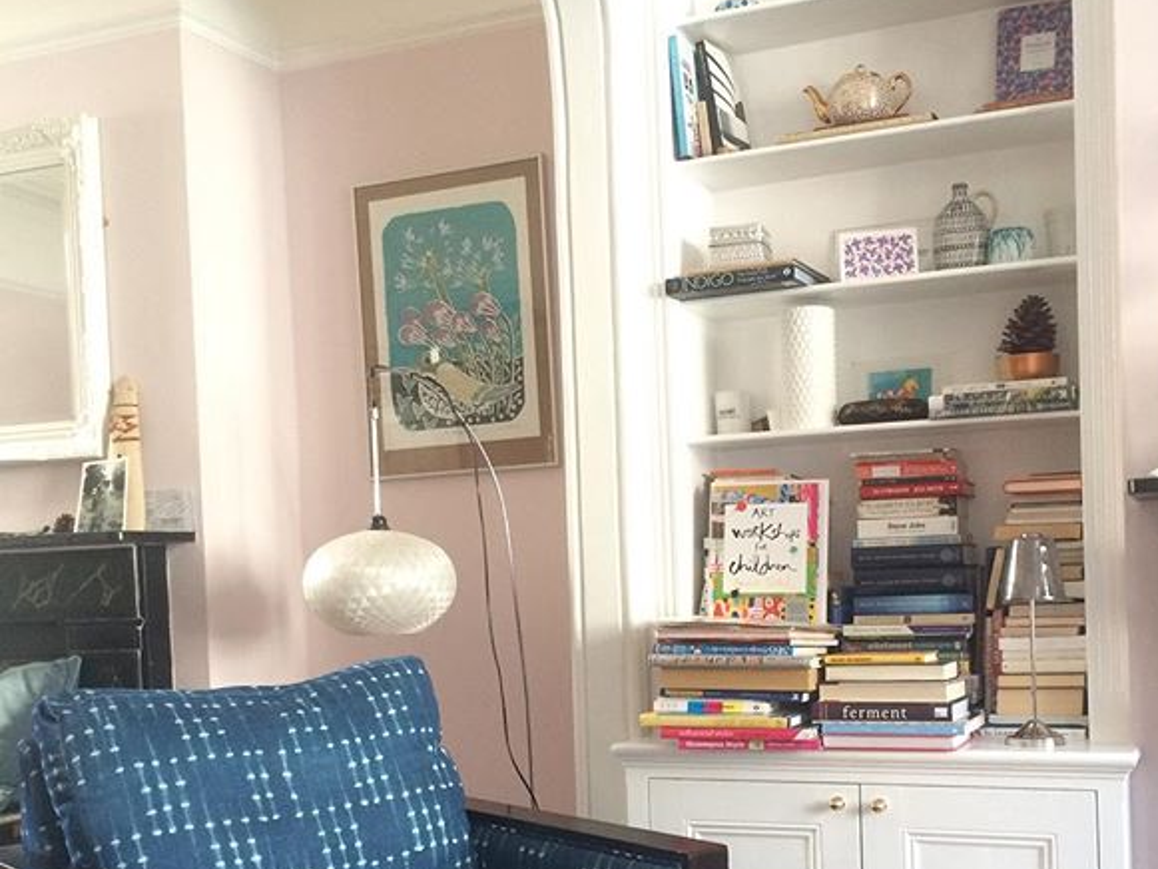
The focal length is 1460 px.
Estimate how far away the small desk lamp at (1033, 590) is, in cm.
244.7
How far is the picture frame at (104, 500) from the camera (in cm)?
352.0
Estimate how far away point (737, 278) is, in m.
2.789
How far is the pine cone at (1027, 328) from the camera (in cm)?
274.4
